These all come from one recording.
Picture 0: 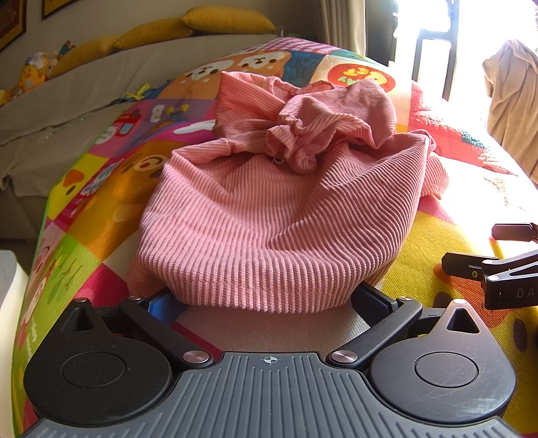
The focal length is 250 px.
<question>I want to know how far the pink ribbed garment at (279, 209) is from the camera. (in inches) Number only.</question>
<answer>7.7</answer>
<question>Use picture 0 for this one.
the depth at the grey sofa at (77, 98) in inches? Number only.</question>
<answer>37.1</answer>
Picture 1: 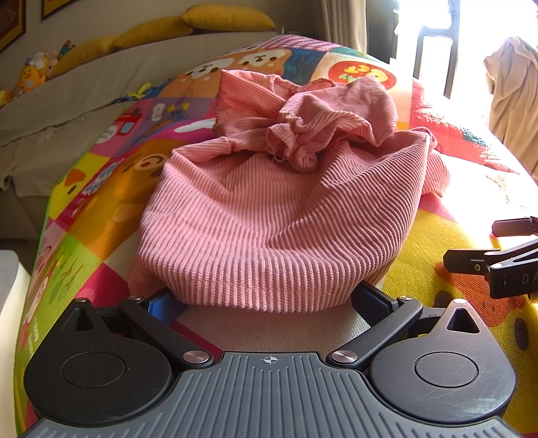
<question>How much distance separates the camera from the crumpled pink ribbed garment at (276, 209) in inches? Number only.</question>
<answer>7.7</answer>
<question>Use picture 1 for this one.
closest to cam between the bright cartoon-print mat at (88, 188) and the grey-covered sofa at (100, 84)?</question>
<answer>bright cartoon-print mat</answer>
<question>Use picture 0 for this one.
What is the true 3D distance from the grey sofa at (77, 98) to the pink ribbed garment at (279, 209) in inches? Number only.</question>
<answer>57.1</answer>
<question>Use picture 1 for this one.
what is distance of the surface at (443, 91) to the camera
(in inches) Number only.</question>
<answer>80.9</answer>
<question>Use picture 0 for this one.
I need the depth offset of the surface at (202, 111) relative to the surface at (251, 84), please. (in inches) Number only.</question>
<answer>7.5</answer>
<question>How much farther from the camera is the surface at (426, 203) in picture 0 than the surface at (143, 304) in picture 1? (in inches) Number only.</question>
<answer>5.6</answer>
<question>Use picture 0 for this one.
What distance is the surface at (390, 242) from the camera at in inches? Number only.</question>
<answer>5.2</answer>
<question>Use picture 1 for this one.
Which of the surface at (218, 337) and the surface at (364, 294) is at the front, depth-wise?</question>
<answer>surface at (364, 294)</answer>
